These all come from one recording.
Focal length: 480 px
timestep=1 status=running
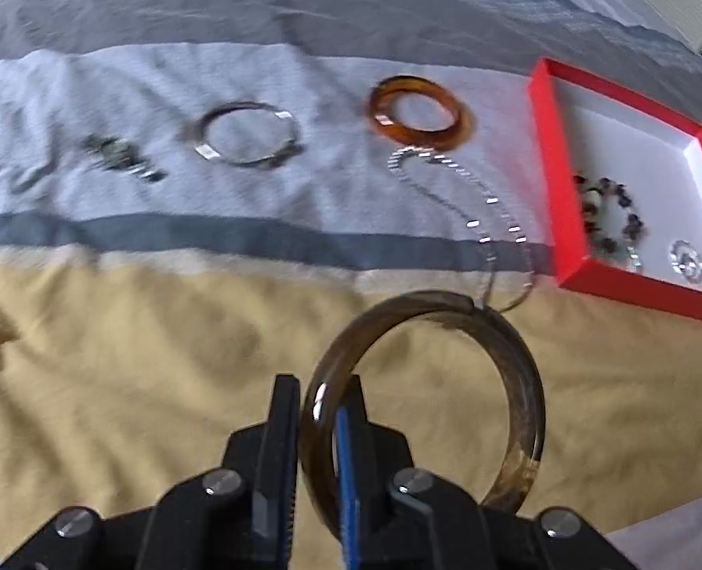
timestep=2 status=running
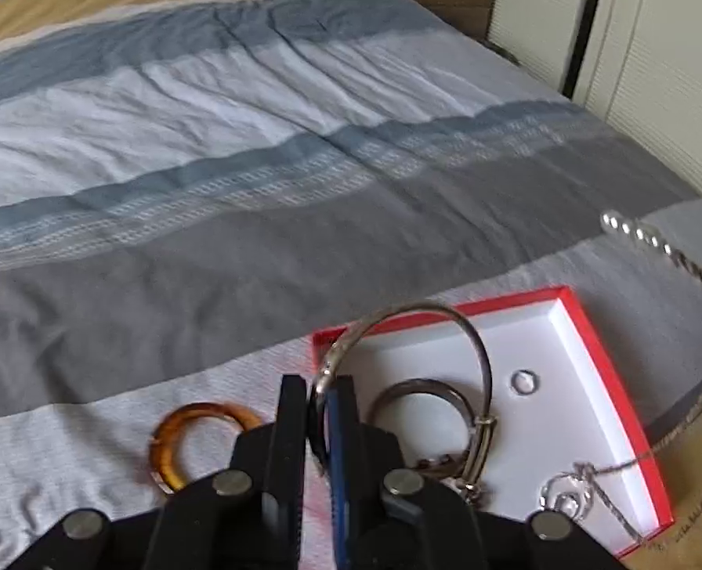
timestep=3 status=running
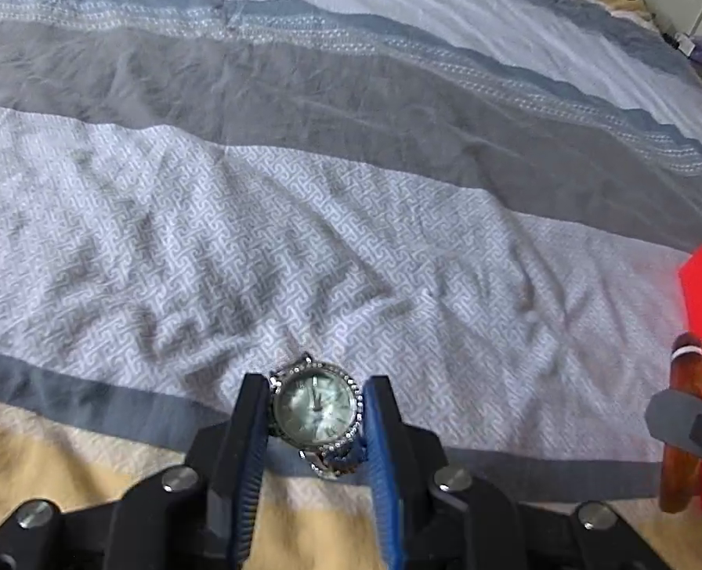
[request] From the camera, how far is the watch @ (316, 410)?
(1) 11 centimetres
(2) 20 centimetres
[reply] (1) 11 centimetres
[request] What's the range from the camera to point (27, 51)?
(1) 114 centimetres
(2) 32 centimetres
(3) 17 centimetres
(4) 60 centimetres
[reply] (2) 32 centimetres
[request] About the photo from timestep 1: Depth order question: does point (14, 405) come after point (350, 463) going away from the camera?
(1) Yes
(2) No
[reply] (1) Yes
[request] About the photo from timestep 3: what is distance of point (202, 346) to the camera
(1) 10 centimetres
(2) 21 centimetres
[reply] (2) 21 centimetres
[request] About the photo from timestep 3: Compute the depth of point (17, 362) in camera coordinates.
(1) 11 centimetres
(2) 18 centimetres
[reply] (2) 18 centimetres
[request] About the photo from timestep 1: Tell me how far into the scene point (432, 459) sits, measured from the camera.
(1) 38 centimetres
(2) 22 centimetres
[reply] (2) 22 centimetres
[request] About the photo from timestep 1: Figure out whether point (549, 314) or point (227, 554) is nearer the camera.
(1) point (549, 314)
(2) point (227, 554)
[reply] (2) point (227, 554)
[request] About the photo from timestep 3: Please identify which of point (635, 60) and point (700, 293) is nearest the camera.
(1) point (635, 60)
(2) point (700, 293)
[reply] (2) point (700, 293)
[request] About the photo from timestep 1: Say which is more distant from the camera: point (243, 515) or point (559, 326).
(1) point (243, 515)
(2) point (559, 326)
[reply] (2) point (559, 326)
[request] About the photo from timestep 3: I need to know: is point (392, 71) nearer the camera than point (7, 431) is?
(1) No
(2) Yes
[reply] (1) No
